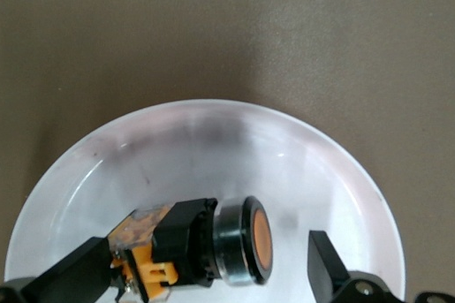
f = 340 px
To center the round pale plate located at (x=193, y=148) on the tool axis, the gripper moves one centimetre to the left and four centimetres up.
